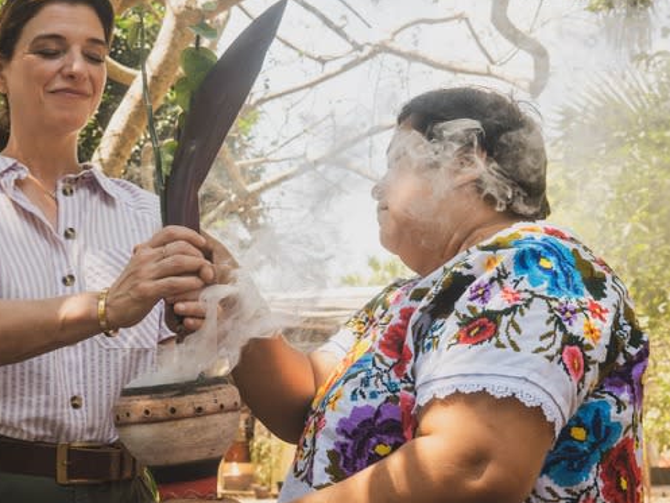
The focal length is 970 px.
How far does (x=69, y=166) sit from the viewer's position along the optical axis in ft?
7.13

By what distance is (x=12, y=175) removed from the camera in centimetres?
204

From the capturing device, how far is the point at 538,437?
1301 millimetres

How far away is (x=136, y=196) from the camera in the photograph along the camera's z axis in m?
2.28

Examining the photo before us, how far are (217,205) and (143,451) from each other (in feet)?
3.36

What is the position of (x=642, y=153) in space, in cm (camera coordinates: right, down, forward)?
(189, -61, 615)

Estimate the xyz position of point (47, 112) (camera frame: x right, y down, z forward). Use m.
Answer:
(-0.61, -0.30, 2.04)

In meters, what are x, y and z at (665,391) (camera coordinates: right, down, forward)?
(2.45, 1.04, 7.40)

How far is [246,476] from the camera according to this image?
13.6 m

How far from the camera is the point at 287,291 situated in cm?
190

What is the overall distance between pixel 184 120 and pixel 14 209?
50 cm

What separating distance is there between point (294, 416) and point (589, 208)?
587cm

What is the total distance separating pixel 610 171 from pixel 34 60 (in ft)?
17.5

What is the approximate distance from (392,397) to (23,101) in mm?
1088

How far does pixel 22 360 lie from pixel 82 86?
0.65 metres

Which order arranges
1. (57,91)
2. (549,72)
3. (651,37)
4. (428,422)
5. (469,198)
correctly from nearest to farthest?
1. (428,422)
2. (469,198)
3. (57,91)
4. (549,72)
5. (651,37)

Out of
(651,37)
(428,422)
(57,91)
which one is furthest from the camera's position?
(651,37)

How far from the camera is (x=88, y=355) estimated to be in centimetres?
195

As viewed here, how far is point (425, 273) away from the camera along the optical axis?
1725mm

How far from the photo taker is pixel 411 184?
1666 mm

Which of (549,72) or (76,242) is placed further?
(549,72)

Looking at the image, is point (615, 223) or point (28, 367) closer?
point (28, 367)

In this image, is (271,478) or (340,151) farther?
(271,478)
